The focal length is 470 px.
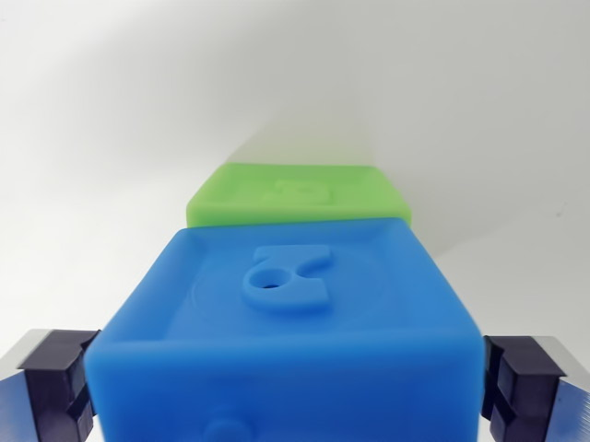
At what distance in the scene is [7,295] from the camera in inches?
6.97

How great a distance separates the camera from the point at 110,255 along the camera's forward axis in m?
0.17

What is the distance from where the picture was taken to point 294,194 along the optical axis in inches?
5.02

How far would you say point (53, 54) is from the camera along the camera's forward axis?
5.98 inches

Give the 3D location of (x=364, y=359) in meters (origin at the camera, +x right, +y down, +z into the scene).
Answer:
(0.009, 0.019, 0.065)

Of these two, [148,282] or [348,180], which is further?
[348,180]

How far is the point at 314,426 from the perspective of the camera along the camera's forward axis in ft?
0.22

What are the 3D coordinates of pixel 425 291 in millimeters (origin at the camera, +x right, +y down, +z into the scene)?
(21, 12, 78)

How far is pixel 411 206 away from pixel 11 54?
14.2 cm

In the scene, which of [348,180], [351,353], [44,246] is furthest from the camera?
[44,246]

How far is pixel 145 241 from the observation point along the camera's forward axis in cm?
17.0

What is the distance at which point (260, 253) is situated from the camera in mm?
96

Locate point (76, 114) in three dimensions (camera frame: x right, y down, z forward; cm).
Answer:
(-7.5, -3.6, 15.7)

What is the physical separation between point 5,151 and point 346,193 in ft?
0.39

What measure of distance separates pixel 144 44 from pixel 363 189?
0.278ft

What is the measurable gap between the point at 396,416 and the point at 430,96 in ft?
0.38

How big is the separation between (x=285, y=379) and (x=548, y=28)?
5.62 inches

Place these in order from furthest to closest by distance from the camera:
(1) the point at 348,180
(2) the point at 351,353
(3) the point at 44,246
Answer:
(3) the point at 44,246, (1) the point at 348,180, (2) the point at 351,353

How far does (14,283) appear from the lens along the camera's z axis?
176 millimetres

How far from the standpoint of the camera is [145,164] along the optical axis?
162 millimetres

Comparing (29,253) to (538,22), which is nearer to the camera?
(538,22)

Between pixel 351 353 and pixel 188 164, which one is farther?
pixel 188 164

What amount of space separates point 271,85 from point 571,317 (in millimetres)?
140
